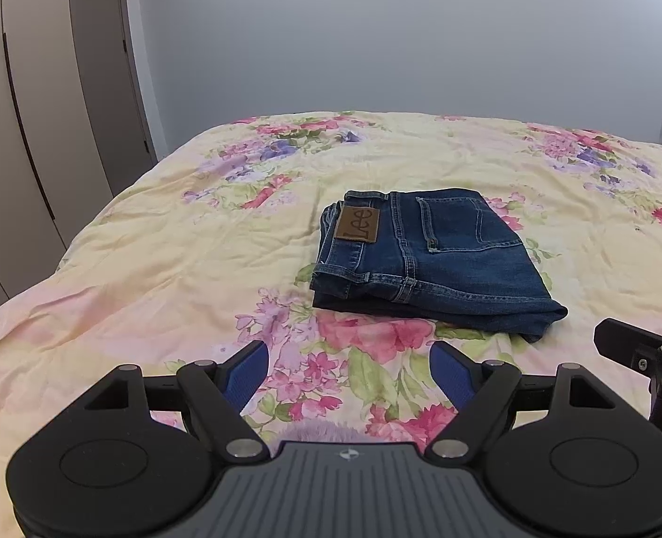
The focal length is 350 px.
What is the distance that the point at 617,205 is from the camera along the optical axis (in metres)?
0.49

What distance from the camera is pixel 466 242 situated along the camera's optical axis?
1.355 feet

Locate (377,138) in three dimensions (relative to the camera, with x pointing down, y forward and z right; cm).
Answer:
(-31.5, 80.2, 11.0)

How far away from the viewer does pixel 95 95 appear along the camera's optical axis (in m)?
1.85

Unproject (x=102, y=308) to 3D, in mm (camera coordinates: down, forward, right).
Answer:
(52, 378, -293)

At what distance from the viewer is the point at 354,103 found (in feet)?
6.83

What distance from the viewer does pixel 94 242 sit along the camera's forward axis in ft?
1.62

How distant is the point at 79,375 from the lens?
29.8 centimetres

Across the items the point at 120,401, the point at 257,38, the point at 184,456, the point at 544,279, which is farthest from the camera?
the point at 257,38

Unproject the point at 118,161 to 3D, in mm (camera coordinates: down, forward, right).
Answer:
(-813, 2237, -1637)

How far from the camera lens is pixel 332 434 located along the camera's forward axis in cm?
26.7

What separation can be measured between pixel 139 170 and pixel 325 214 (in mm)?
2619

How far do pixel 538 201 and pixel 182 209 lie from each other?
2.084 ft

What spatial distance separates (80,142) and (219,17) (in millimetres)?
1335

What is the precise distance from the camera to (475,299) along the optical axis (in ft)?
1.10

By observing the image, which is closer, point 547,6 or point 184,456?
point 184,456

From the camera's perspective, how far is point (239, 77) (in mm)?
2173

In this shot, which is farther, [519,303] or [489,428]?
[519,303]

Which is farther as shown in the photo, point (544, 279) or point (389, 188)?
point (389, 188)

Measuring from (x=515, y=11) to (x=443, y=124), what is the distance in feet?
4.57

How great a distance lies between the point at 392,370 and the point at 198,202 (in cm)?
47.5

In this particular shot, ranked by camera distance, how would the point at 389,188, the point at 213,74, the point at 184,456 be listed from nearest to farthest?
the point at 184,456
the point at 389,188
the point at 213,74

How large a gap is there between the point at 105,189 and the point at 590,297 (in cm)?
207.3
